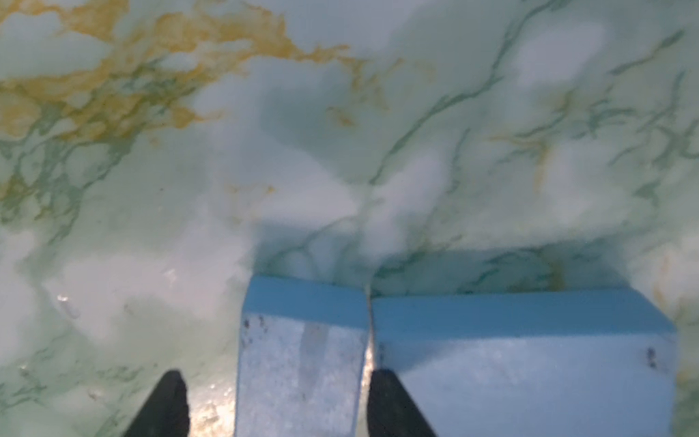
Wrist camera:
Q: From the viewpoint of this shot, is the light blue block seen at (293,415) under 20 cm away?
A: yep
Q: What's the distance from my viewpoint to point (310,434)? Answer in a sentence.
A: It's roughly 11.7 cm from the lens.
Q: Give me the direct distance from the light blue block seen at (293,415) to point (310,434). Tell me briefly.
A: approx 0.6 cm
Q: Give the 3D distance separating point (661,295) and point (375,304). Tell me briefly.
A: roughly 6.6 cm
